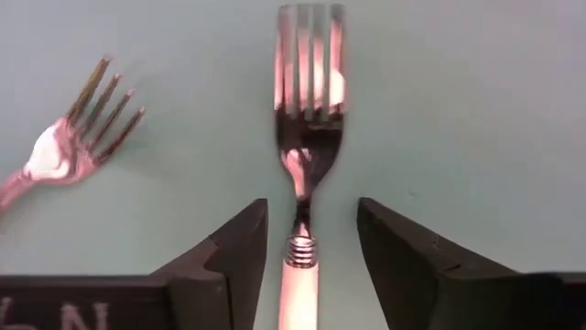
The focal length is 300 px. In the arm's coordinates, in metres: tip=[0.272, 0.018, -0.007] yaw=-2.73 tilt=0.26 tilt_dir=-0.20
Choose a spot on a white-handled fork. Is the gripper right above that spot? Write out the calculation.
White-handled fork: pixel (309, 137)
Spot straight below the gripper: (322, 206)
Error right in the picture ≈ -0.003 m
Error up in the picture ≈ 0.028 m
Picture right, in the arm's axes = (cos(yaw), sin(yaw)) = (cos(-2.73), sin(-2.73)) = (-0.916, -0.400)
Picture up, in the arm's axes = (-sin(yaw), cos(yaw)) = (0.400, -0.916)
Move = error right × picture right + error up × picture up = -0.003 × (-0.916, -0.400) + 0.028 × (0.400, -0.916) = (0.014, -0.024) m
Target = tip + move = (0.272, 0.018) + (0.014, -0.024) = (0.286, -0.006) m
Length of the move = √(0.014² + (-0.024)²) = 0.028 m
Lined up (within 0.02 m)? 0.028 ≥ 0.02, so no
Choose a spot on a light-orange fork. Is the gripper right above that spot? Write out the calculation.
Light-orange fork: pixel (74, 137)
Spot straight below the gripper: (322, 206)
Error right in the picture ≈ -0.104 m
Error up in the picture ≈ 0.025 m
Picture right, in the arm's axes = (cos(yaw), sin(yaw)) = (cos(-2.73), sin(-2.73)) = (-0.916, -0.400)
Picture up, in the arm's axes = (-sin(yaw), cos(yaw)) = (0.400, -0.916)
Move = error right × picture right + error up × picture up = -0.104 × (-0.916, -0.400) + 0.025 × (0.400, -0.916) = (0.105, 0.019) m
Target = tip + move = (0.272, 0.018) + (0.105, 0.019) = (0.377, 0.037) m
Length of the move = √(0.105² + 0.019²) = 0.107 m
Lined up (within 0.02 m)? 0.107 ≥ 0.02, so no
